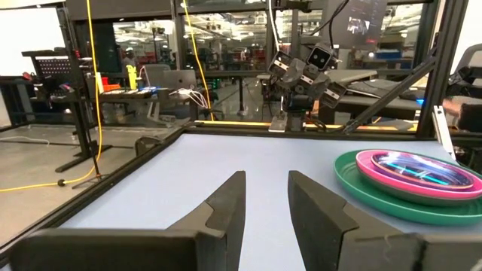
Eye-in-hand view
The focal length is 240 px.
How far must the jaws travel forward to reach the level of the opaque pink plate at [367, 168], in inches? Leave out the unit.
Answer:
10.7
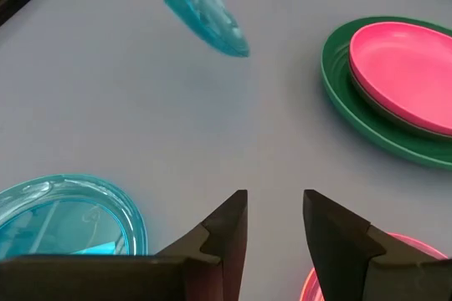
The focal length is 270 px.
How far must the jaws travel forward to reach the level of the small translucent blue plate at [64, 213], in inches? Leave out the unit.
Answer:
3.7
